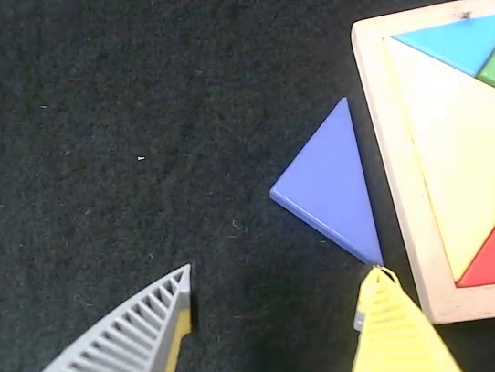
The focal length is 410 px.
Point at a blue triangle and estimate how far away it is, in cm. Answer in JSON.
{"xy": [321, 187], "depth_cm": 15.1}
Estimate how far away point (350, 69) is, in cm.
16.8
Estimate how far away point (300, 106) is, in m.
0.166
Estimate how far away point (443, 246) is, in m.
0.138
